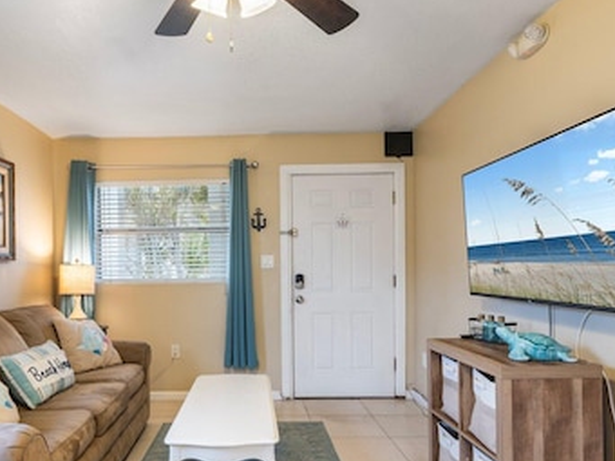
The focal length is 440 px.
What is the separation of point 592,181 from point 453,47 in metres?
1.17

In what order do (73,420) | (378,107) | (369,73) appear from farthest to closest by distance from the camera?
(378,107) → (369,73) → (73,420)

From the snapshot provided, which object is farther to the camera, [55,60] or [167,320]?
[167,320]

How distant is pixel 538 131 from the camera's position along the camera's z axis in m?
2.35

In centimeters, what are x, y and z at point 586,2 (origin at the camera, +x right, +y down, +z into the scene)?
(111, -92, 207)

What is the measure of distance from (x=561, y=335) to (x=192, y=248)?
9.07 feet

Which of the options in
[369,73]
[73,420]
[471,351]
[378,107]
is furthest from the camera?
[378,107]

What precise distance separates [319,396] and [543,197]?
260 cm

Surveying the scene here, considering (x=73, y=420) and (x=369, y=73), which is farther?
(x=369, y=73)

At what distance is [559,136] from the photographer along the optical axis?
6.29 feet

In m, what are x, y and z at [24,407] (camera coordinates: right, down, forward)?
(-1.43, 0.89, 1.98)

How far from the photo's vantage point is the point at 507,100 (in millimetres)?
2636

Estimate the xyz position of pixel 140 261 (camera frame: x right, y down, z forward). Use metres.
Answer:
(-1.52, 0.28, 3.77)

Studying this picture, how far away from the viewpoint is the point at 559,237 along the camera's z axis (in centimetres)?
193

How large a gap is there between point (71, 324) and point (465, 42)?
2.93 m

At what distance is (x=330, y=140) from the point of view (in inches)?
158

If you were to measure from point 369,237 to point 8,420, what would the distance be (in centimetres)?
306

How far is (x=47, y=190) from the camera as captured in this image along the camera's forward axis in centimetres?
355

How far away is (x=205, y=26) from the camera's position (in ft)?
7.08

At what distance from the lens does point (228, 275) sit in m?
3.75

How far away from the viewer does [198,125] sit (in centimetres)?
358

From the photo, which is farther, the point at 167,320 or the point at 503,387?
the point at 167,320

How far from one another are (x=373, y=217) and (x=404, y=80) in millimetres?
1331
